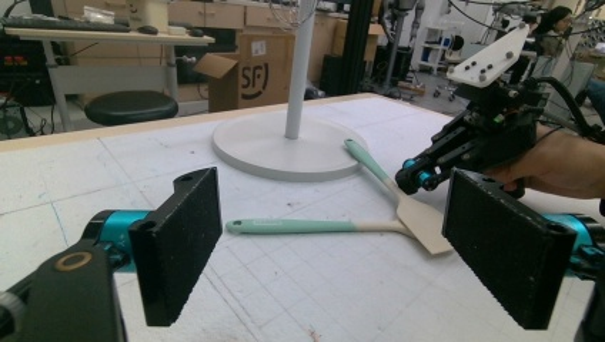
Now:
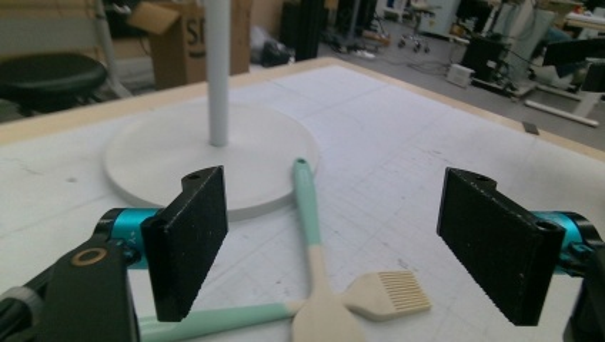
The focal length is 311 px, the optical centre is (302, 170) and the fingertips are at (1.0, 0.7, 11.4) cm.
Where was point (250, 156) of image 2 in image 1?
[316, 146]
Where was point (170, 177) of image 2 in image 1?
[261, 154]
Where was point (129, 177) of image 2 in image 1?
[234, 151]
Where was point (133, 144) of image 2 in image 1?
[231, 134]
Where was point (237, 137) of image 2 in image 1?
[304, 135]
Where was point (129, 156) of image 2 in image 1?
[230, 140]
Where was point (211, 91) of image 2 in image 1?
[291, 102]
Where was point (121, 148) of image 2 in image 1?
[224, 136]
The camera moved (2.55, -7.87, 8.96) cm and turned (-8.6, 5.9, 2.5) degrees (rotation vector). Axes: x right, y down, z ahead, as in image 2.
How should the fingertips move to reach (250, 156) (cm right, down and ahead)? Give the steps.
Match in image 1: (316, 146)
Lens distortion: small
Without the rotation = (316, 146) rotated by (8.6, -5.9, -2.5) degrees = (282, 98)
Shift in y = 98 - 156 = -58 px
Pixels from centre = 98 - 170 = -72 px
Depth = (focal length * move down - pixels from centre * move ahead) / shift = (311 * (-7.87) - (-72) * 8.96) / (-58) = (-2447.57 - (-645.12)) / (-58) = -1802.45 / (-58) = 31.1 cm
Right of the camera = (x - centre x) * depth / focal length = (250 - 302) * 31.1 / 311 = -5.2 cm
Down from the camera = (y - centre y) * depth / focal length = (156 - 170) * 31.1 / 311 = -1.4 cm
From the fingertips = (right, down, depth) - fingertips = (-5.2, -1.4, 31.1) - (1.0, 0.7, 11.4) = (-6.2, -2.1, 19.7) cm
Would the fingertips close on that exact spot? no
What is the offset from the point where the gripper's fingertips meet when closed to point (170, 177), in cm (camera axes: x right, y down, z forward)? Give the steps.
Match in image 1: (261, 154)
Lens distortion: small
Without the rotation = (261, 154) rotated by (8.6, -5.9, -2.5) degrees = (225, 108)
Shift in y = 108 - 177 = -69 px
Pixels from centre = 108 - 170 = -62 px
Depth = (focal length * move down - pixels from centre * move ahead) / shift = (311 * (-7.87) - (-62) * 8.96) / (-69) = (-2447.57 - (-555.52)) / (-69) = -1892.05 / (-69) = 27.4 cm
Right of the camera = (x - centre x) * depth / focal length = (170 - 302) * 27.4 / 311 = -11.6 cm
Down from the camera = (y - centre y) * depth / focal length = (177 - 170) * 27.4 / 311 = 0.6 cm
From the fingertips = (right, down, depth) - fingertips = (-11.6, 0.6, 27.4) - (1.0, 0.7, 11.4) = (-12.6, -0.1, 16.0) cm
Would the fingertips close on that exact spot? no
